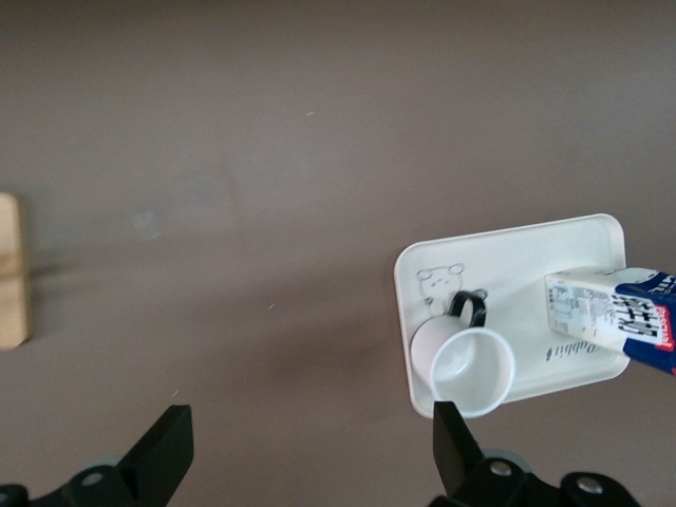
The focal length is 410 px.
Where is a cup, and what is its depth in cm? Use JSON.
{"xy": [466, 363], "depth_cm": 51.5}
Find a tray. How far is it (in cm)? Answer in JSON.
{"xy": [505, 263], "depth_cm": 51.0}
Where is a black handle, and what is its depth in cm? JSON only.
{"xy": [461, 298], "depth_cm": 48.9}
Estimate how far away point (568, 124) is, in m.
0.507
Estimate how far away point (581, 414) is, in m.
0.547
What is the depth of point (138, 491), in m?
0.111
